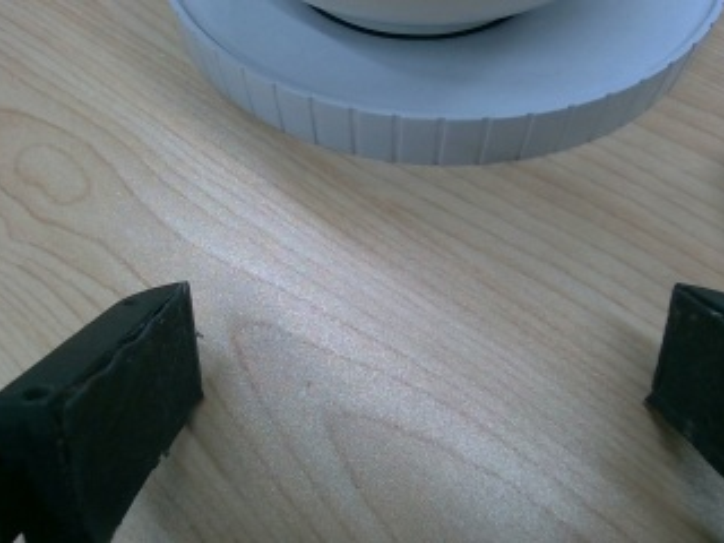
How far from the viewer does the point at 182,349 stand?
0.078 m

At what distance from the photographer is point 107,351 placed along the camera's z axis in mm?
62

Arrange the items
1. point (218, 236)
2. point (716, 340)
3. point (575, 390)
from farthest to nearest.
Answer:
point (218, 236), point (575, 390), point (716, 340)

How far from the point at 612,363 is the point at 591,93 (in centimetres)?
6.2

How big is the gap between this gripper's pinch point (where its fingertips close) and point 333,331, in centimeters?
2.2

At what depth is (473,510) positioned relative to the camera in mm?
85

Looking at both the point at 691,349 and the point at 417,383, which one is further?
the point at 417,383

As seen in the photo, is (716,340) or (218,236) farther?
(218,236)

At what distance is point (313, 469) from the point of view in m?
0.090

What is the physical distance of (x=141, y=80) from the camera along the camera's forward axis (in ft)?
0.456

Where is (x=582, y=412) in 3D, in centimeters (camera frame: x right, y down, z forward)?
(4.2, 2.7, 9.2)

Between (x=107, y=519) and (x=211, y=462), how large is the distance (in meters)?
0.030

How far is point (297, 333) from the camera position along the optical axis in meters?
0.102

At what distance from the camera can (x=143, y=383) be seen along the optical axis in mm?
69

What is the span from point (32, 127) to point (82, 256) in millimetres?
46

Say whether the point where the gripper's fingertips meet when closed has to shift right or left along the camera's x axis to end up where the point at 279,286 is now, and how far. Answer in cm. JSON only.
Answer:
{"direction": "left", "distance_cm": 3.1}

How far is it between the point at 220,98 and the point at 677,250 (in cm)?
12.0

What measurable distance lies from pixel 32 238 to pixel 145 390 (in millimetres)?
70

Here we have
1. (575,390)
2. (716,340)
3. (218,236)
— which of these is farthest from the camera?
(218,236)

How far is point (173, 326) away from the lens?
0.076 meters

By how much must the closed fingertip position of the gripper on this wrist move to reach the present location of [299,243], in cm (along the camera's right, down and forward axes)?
(-2.7, -1.3, 0.0)

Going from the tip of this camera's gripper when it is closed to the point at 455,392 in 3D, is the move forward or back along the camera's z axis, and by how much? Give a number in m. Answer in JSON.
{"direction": "back", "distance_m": 0.017}

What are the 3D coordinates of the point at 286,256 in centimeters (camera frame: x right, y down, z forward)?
(-1.7, -0.3, 11.1)

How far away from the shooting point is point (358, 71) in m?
0.118

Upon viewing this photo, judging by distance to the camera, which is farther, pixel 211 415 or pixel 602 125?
pixel 602 125

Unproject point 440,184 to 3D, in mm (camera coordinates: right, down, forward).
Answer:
(19, -21, 118)

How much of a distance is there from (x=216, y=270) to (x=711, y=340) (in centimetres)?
9.3
